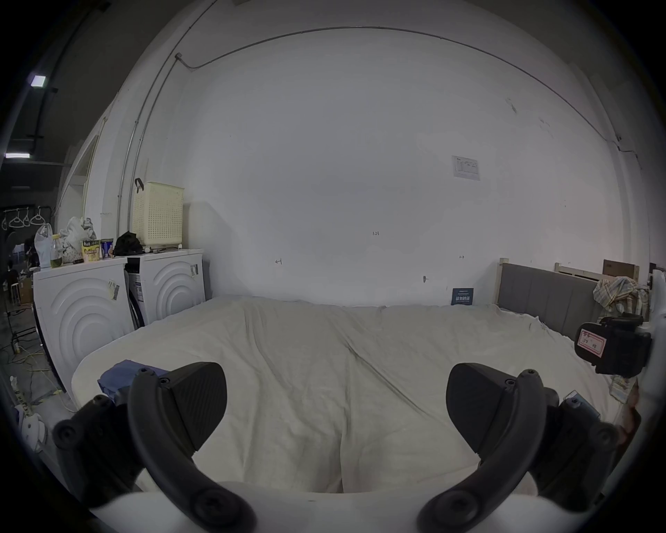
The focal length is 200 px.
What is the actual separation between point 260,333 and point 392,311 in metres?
0.716

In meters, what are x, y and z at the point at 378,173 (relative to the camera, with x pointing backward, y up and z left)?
(-1.172, 0.607, -0.296)

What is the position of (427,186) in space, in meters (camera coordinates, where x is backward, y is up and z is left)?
(-1.140, 0.529, -0.622)

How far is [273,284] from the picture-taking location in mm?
1338

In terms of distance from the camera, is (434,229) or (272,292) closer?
(434,229)

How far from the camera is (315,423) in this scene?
35.0 cm

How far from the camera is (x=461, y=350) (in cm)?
60.7

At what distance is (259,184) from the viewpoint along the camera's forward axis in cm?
127.2

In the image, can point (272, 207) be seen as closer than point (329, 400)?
No

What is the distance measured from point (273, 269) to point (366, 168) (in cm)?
92.3

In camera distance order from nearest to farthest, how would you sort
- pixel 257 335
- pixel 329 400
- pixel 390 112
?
pixel 329 400
pixel 257 335
pixel 390 112

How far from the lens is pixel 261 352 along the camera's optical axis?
2.046ft

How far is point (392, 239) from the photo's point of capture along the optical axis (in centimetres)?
121.0

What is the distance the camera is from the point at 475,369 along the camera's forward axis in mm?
63

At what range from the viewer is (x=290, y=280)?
1.319 meters

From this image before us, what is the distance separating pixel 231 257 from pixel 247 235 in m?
0.223

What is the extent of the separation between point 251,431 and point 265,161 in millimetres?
1491

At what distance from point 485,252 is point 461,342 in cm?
82.9

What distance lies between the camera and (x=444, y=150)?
1.084 meters

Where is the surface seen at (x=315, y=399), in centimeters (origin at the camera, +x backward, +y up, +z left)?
(-42.5, -33.5, 4.5)

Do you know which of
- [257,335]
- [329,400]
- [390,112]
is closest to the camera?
[329,400]

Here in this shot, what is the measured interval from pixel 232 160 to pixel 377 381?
65.44 inches

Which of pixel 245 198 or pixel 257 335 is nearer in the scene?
pixel 257 335
